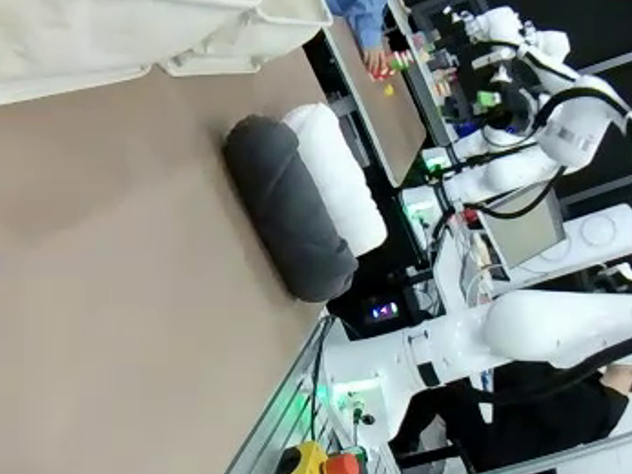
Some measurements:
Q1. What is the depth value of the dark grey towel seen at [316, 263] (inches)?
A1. 27.3 in

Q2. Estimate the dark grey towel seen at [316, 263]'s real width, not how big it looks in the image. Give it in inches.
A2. 3.0 in

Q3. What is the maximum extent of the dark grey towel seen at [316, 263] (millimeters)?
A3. 209 mm

